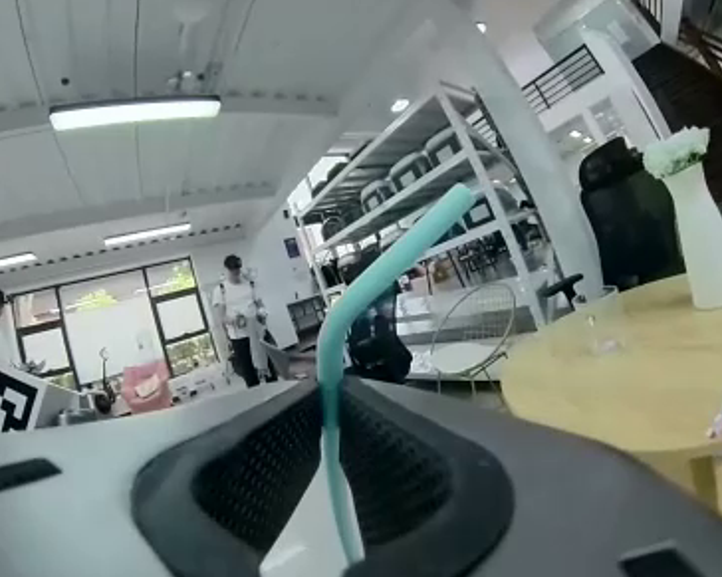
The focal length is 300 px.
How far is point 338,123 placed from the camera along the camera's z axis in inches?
111.78

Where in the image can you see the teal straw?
(334, 349)

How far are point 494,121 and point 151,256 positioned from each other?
5.505m

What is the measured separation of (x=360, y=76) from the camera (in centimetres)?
238.3

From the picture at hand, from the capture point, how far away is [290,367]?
2487 mm

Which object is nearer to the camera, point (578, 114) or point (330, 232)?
point (330, 232)

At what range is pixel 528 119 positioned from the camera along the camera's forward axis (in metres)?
1.549

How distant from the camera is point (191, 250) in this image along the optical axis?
4.945 m

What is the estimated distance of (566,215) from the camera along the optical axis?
5.234ft

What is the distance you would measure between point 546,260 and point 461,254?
4254 millimetres

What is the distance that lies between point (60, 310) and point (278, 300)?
3.982 meters

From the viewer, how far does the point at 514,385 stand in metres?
0.521

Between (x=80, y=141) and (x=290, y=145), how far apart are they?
92.42 inches

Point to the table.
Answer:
(645, 373)

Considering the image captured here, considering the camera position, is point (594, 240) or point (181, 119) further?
point (181, 119)

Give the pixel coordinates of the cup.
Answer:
[603,318]

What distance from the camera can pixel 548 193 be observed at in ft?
5.341

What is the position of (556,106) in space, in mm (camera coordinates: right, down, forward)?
(4337, -3712, 5122)

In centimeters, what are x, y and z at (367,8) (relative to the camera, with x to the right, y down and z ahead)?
(10.6, -211.5, 168.3)

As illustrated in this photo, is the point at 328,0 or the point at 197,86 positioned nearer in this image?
the point at 328,0
